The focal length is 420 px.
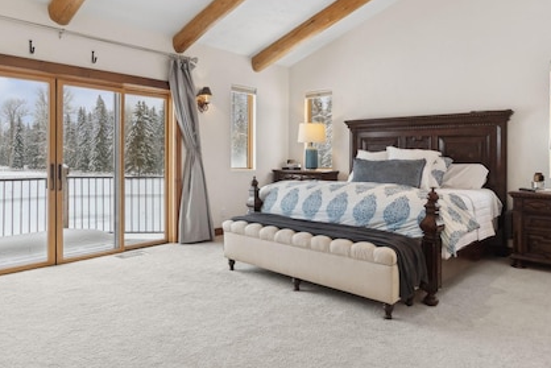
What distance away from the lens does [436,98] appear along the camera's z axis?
5.71 metres

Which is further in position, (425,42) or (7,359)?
(425,42)

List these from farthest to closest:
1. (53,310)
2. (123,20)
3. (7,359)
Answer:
(123,20), (53,310), (7,359)

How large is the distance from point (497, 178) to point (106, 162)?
4715 mm

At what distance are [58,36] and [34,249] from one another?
2370 mm

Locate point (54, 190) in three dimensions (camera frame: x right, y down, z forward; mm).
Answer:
(-2390, 70, 4392)

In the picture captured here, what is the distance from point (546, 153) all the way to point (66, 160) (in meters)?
5.44

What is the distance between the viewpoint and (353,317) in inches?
126

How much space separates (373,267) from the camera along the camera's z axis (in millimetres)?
3209

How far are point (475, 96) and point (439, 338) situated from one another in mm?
3600

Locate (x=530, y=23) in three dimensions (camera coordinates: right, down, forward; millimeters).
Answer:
(2954, -1880, 4958)

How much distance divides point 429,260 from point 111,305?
2.54 m

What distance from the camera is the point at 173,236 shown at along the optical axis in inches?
221

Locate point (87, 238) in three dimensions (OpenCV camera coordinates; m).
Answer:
(-2.32, 0.66, 5.08)

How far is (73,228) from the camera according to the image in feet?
16.0

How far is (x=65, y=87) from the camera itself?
447 centimetres

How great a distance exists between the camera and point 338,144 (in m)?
6.71

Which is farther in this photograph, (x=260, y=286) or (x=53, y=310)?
(x=260, y=286)

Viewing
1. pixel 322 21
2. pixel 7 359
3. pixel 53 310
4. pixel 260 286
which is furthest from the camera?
pixel 322 21

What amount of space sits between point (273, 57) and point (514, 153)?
348cm

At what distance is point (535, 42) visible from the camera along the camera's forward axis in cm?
495

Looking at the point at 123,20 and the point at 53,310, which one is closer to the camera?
the point at 53,310

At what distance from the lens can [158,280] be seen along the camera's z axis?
3.98 m
